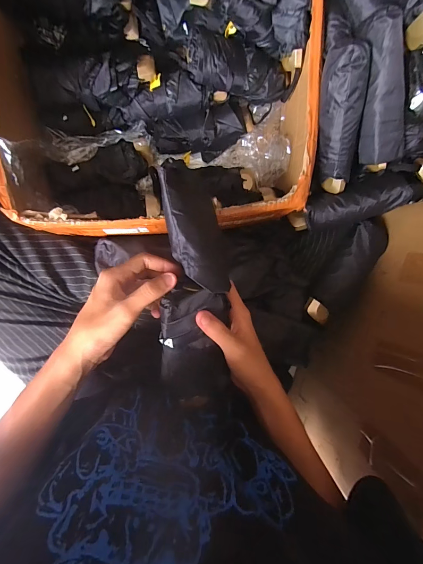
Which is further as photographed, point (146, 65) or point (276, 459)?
point (146, 65)

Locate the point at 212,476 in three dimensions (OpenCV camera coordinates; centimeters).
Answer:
(0.1, 16.6, 25.4)

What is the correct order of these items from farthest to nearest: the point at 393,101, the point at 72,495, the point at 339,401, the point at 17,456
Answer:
the point at 339,401, the point at 393,101, the point at 17,456, the point at 72,495

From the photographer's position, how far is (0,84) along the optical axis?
0.368 meters

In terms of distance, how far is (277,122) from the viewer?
0.535 metres

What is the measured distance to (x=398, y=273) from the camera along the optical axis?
419 millimetres

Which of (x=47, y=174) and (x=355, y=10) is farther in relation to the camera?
(x=47, y=174)

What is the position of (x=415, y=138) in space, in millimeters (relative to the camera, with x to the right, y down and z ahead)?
(275, -194, 402)

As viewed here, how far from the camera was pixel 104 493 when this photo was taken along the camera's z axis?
8.81 inches

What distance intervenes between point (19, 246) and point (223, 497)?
0.391 meters

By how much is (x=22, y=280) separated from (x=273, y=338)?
379 millimetres

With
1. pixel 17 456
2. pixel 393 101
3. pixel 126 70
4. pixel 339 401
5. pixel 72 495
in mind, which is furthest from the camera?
pixel 339 401

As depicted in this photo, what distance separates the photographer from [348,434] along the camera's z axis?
0.422 metres

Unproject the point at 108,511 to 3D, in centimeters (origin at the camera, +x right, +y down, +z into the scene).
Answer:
(-7.3, 16.3, 21.2)

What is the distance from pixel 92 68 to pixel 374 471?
64.3cm

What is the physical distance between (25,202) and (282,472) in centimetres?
41.9

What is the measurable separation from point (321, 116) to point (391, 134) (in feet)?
0.293

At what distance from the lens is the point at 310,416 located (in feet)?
1.727

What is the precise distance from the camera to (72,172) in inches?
18.80

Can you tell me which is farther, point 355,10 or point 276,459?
point 355,10

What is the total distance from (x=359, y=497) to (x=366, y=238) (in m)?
0.332

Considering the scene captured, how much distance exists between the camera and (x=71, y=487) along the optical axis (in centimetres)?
22.5

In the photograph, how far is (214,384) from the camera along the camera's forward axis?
1.265 ft
